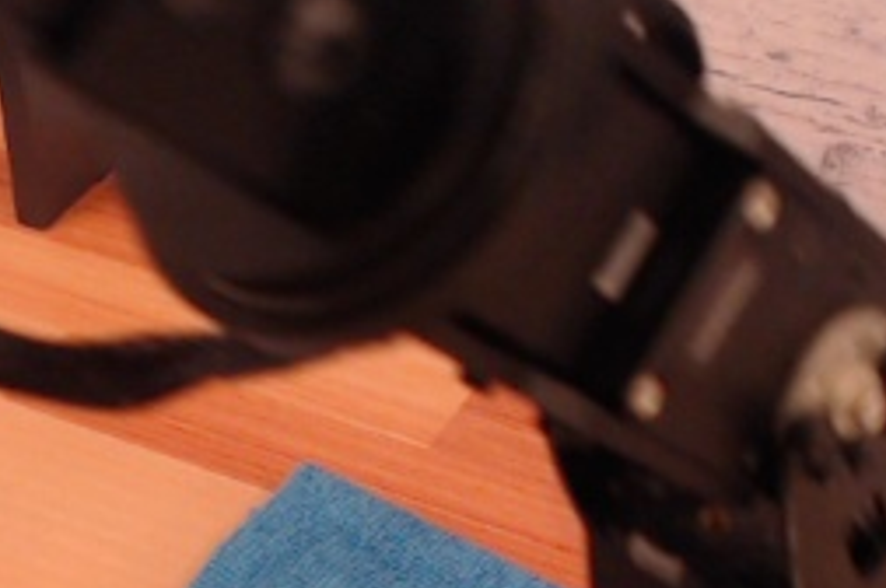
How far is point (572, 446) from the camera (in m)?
0.276
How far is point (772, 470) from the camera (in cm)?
23.9
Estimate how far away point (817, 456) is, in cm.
23.8
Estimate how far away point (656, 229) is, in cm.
21.8
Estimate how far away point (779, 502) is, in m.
0.241
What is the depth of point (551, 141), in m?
0.175
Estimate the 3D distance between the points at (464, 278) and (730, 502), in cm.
6.8
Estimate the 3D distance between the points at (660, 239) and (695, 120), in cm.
1.4
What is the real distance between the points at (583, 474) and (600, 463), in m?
0.003
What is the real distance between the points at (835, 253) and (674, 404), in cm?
2.5
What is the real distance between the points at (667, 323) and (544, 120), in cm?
4.5
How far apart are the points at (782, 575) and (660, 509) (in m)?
0.019
